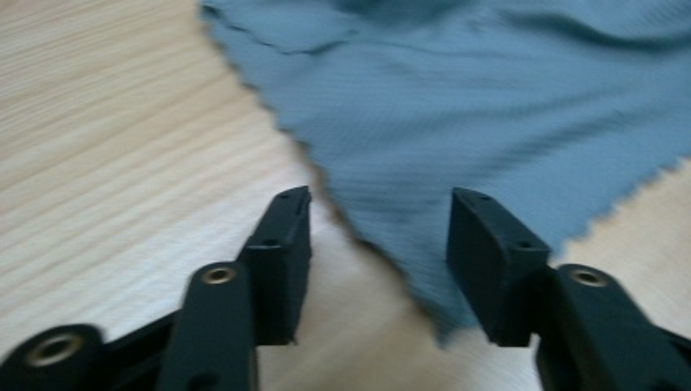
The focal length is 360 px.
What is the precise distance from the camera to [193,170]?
0.123 metres

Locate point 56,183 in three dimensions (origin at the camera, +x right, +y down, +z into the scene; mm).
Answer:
(-97, -4, 118)

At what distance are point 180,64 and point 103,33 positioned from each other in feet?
0.137

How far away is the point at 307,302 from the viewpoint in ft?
0.338

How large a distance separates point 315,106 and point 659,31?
0.169 metres

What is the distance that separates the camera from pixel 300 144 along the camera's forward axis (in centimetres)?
13.1

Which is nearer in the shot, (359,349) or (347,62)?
(359,349)

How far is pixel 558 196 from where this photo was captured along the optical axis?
12.5 cm

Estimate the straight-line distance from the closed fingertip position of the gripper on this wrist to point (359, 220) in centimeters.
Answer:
0.6

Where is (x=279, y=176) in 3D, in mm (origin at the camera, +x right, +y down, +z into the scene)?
(-23, -7, 124)

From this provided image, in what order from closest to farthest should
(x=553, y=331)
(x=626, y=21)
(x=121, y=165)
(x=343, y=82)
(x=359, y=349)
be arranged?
1. (x=553, y=331)
2. (x=359, y=349)
3. (x=121, y=165)
4. (x=343, y=82)
5. (x=626, y=21)

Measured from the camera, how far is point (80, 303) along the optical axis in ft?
0.326

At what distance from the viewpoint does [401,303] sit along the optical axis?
104mm

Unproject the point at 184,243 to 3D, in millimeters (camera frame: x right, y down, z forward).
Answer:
(-50, 15, 110)

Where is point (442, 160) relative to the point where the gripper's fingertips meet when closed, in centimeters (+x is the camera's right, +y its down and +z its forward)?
(2.6, -2.0, 1.6)

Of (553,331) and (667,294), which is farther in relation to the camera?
(667,294)

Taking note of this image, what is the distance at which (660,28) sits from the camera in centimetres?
16.8

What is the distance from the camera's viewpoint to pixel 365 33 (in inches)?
6.50

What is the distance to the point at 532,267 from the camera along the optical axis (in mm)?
67

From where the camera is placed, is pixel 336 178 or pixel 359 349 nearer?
pixel 359 349

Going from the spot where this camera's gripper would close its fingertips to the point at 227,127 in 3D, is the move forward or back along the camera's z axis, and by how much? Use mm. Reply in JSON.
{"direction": "forward", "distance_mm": 20}

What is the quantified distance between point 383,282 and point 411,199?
0.027 meters

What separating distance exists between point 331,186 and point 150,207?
60 mm

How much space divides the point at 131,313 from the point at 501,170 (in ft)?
0.422

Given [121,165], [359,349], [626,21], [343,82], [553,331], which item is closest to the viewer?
[553,331]

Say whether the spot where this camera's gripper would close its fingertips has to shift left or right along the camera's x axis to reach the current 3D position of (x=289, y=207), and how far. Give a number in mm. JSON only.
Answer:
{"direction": "left", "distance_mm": 23}
